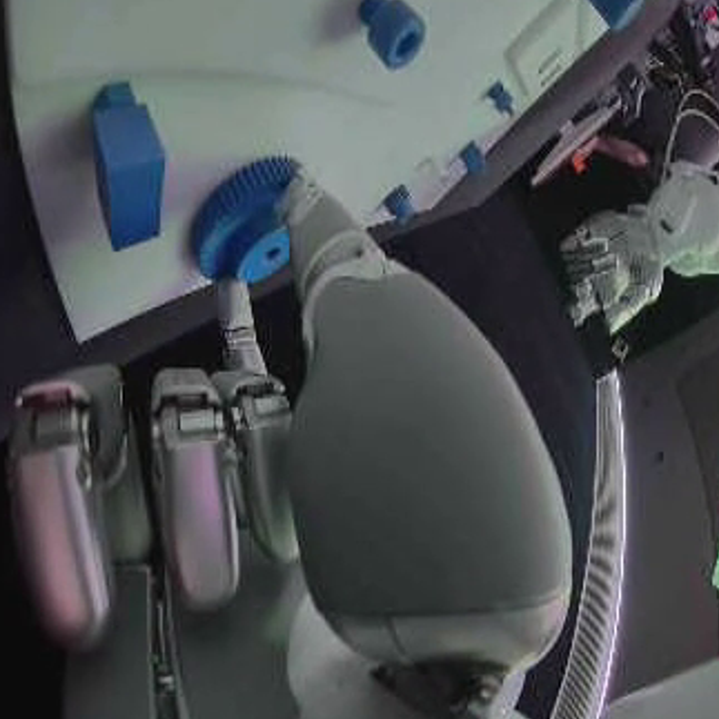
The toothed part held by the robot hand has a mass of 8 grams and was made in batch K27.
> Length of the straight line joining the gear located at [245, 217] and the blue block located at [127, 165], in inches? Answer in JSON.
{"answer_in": 2.7}
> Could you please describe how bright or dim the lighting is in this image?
The lighting is rather dim, with dark shadows across much of the scene.
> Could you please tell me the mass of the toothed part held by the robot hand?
The toothed part has a mass of 8 grams.
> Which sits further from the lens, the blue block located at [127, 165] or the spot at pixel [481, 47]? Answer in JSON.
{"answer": "spot at pixel [481, 47]"}
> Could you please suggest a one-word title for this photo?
Robotics
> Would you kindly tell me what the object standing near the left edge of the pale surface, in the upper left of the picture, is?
A blue rectangular block
